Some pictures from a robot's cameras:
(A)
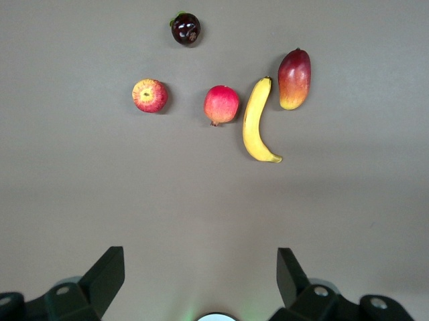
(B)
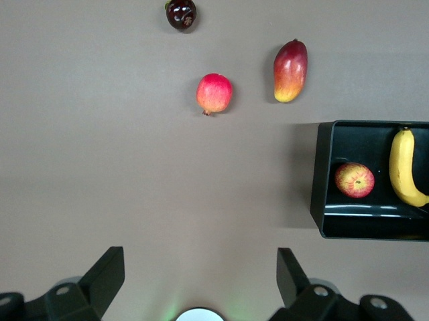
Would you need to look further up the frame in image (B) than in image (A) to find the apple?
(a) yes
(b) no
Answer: b
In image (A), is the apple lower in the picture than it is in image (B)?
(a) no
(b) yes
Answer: a
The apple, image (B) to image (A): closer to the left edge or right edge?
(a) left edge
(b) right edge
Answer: a
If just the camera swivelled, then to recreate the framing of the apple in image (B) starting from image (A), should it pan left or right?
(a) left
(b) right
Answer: a
